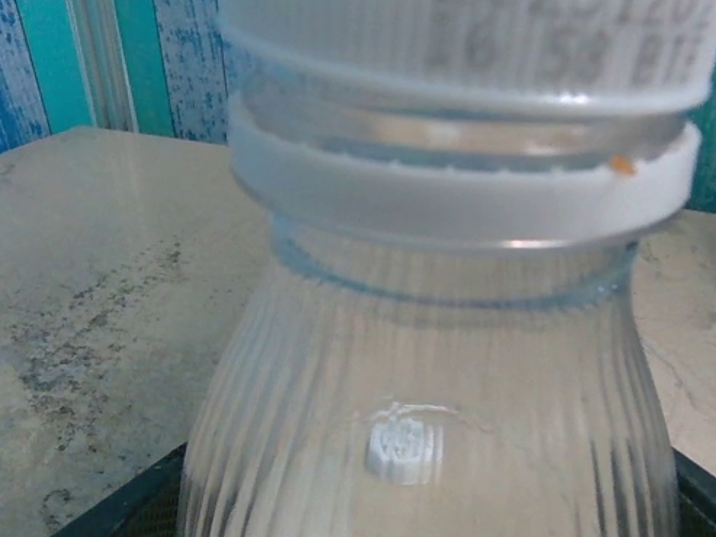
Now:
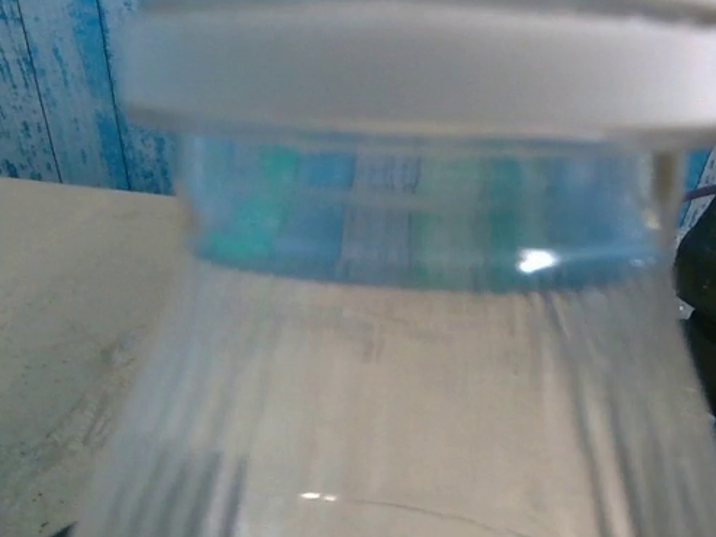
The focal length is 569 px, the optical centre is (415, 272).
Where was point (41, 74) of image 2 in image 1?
[227, 46]
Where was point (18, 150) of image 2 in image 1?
[199, 121]
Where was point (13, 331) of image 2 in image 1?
[202, 260]
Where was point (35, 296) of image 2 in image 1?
[219, 234]
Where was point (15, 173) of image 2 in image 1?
[195, 142]
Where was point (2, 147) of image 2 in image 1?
[187, 117]
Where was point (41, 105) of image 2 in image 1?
[224, 76]
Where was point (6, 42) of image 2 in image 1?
[201, 18]
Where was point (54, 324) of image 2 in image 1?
[237, 257]
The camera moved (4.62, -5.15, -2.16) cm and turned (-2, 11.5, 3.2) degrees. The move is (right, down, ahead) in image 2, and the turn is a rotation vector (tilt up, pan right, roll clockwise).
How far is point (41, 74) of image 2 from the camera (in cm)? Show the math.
Match in image 1: (227, 46)
Lens distortion: small
With the camera's turn undone = (227, 46) rotated by (2, -11.5, -3.2) degrees = (70, 15)
Shift in y = 15 - 74 = -59 px
Pixels from centre = 15 - 272 = -257 px
Depth = (focal length * move down - pixels from centre * move ahead) / shift = (569 * (-5.15) - (-257) * (-2.16)) / (-59) = (-2930.35 - 555.12) / (-59) = -3485.47 / (-59) = 59.1 cm
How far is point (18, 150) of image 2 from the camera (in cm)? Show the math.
Match in image 1: (199, 121)
Lens distortion: small
With the camera's turn undone = (199, 121) rotated by (2, -11.5, -3.2) degrees = (42, 99)
Shift in y = 99 - 150 = -51 px
Pixels from centre = 99 - 272 = -173 px
Depth = (focal length * move down - pixels from centre * move ahead) / shift = (569 * (-5.15) - (-173) * (-2.16)) / (-51) = (-2930.35 - 373.68) / (-51) = -3304.03 / (-51) = 64.8 cm
